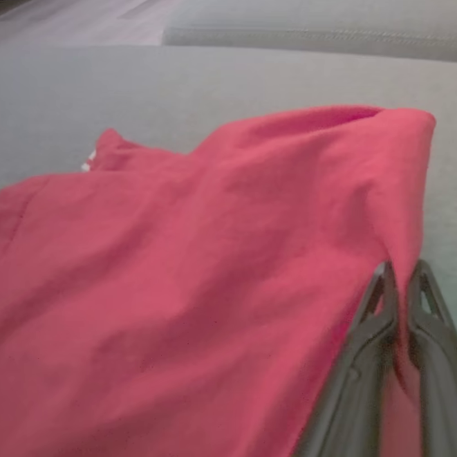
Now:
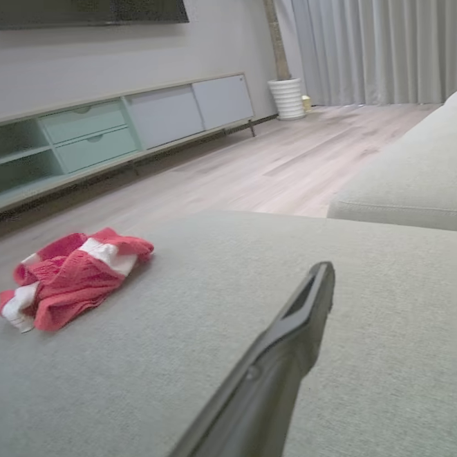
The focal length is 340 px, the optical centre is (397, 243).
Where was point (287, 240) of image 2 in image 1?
[61, 71]
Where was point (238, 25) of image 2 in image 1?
out of view
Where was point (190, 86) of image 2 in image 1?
out of view
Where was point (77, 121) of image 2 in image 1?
out of view
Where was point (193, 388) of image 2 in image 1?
out of view
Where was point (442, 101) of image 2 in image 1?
out of view
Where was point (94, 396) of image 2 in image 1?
out of view
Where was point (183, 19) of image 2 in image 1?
out of view
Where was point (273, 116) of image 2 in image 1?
out of view
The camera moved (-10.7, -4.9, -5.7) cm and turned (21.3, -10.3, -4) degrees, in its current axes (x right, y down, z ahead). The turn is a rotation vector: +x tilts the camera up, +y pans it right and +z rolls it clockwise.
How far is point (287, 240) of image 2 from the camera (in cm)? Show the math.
Same point in image 1: (61, 71)
Lens distortion: too large to triangulate
Estimated depth ≈ 47.6 cm
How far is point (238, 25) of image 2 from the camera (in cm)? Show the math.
Same point in image 1: out of view, so can't triangulate
Estimated depth ≈ 295.3 cm
